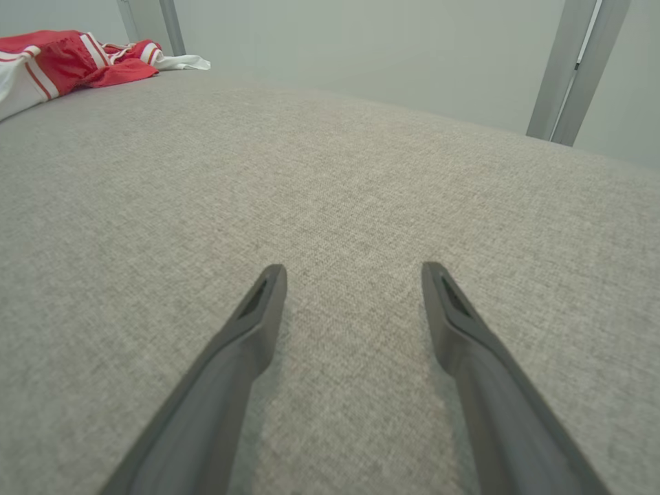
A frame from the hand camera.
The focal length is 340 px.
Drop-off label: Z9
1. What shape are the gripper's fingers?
Long and narrow, with rounded tips
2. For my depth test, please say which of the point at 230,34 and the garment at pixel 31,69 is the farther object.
the point at 230,34
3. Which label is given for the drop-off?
The drop-off label is Z9.
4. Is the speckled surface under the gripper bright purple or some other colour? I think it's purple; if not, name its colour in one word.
Grey
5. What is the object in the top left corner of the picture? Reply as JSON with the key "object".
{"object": "crumpled garment"}
